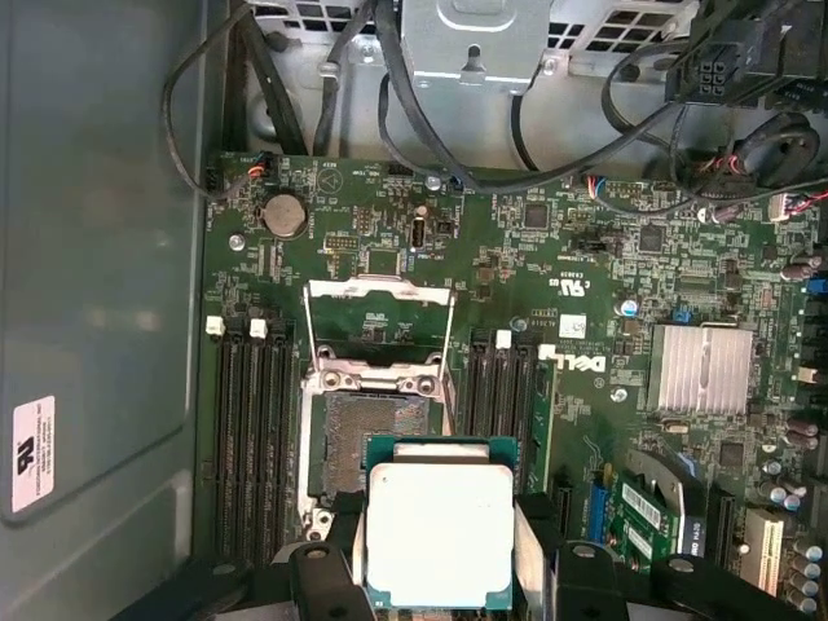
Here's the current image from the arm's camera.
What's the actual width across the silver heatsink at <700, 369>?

47 mm

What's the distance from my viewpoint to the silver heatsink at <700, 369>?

249 mm

